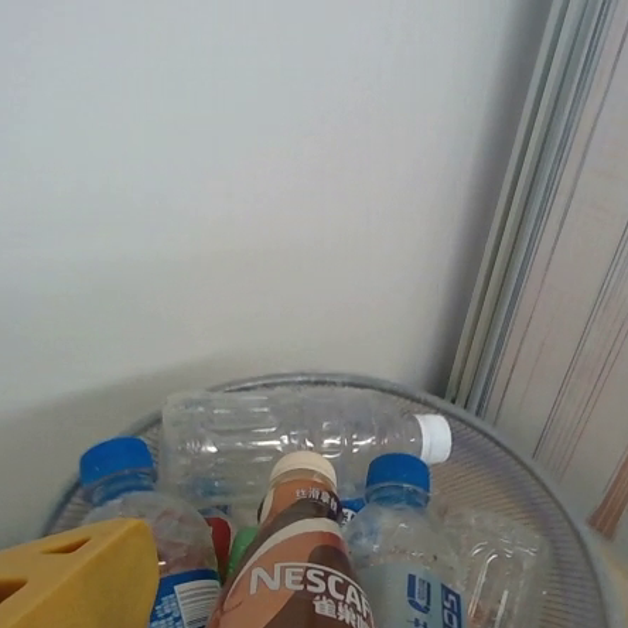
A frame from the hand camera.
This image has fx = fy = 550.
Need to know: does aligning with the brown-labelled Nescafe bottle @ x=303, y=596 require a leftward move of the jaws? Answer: Yes
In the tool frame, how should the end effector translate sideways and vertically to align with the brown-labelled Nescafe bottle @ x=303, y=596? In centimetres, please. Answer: Move the gripper 2.7 centimetres to the left and 7.5 centimetres down.
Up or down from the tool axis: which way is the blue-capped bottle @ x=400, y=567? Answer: In the gripper's frame, the vertical direction toward the blue-capped bottle @ x=400, y=567 is down.
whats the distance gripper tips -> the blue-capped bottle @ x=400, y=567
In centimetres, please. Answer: Estimated at 13.9 centimetres.
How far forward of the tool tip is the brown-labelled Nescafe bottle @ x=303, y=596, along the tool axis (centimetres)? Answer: 4.8 centimetres from the fingertips.
